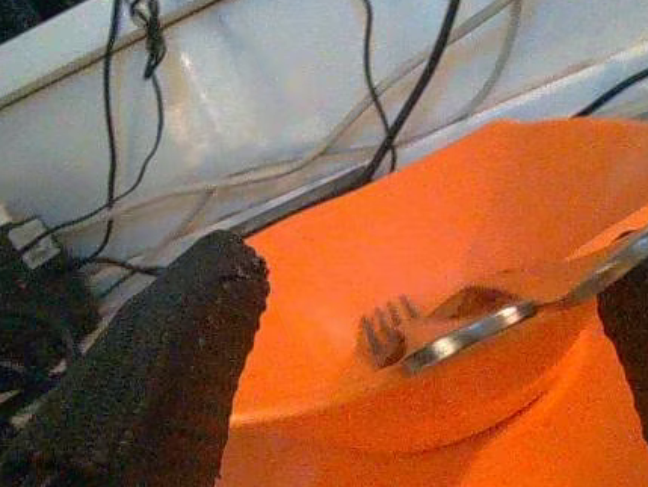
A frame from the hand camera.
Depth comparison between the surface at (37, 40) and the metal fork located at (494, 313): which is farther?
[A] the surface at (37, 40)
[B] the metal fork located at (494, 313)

[A] the surface at (37, 40)

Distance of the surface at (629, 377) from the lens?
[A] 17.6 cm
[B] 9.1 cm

[B] 9.1 cm

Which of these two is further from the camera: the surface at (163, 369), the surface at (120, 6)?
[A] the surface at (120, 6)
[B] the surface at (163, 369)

[A] the surface at (120, 6)

